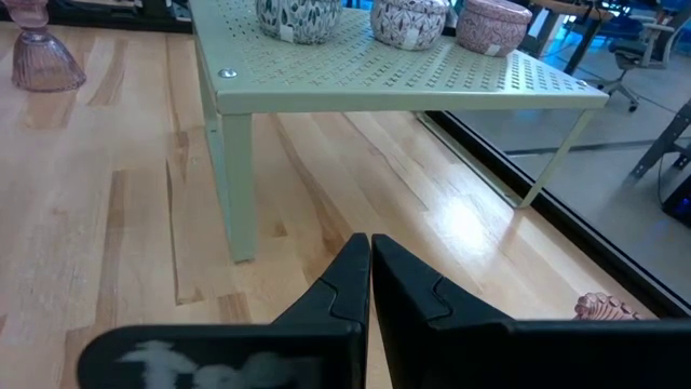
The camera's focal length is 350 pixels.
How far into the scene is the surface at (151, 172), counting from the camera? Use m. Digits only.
0.321
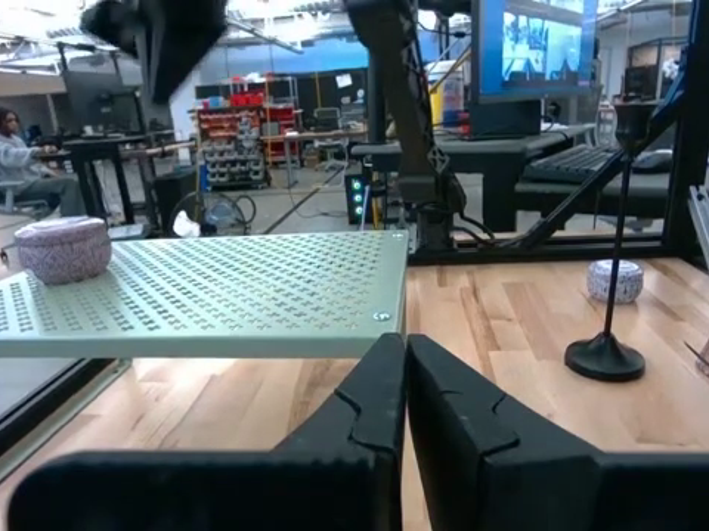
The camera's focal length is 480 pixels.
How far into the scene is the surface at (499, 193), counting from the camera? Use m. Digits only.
1.027
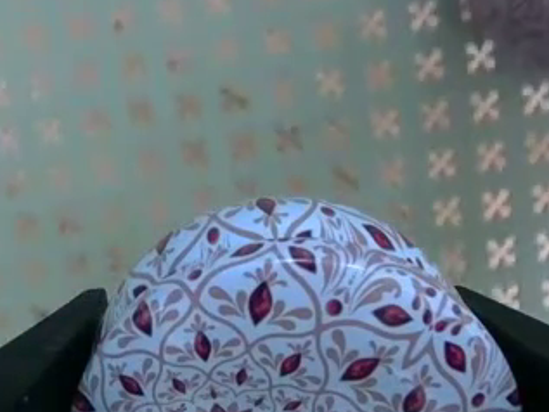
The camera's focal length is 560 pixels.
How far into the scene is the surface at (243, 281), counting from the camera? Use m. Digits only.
0.067
